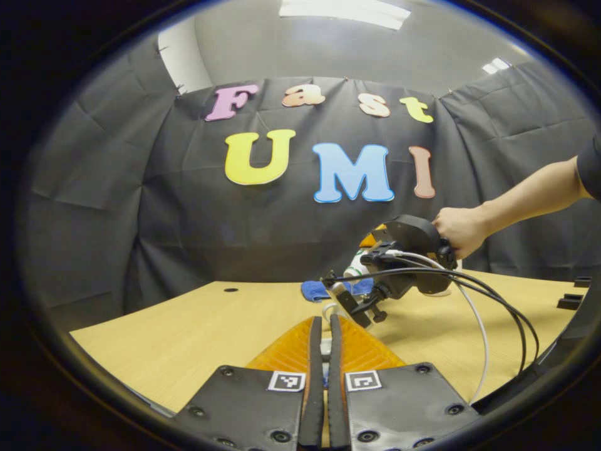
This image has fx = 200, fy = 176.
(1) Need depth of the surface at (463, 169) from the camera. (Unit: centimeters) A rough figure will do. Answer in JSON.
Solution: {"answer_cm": 81}
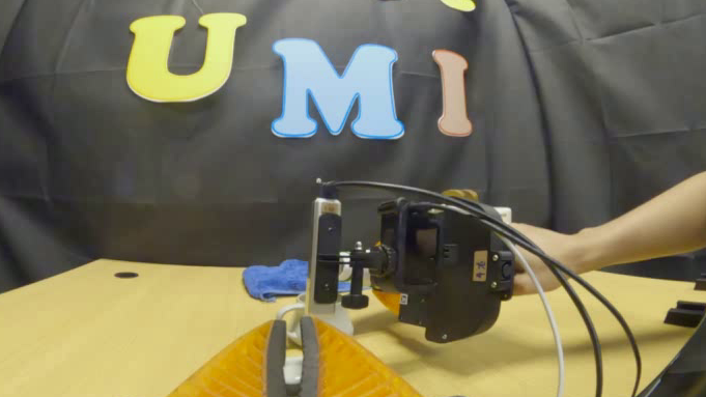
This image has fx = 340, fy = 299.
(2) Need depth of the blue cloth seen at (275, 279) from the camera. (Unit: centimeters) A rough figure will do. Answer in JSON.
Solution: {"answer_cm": 62}
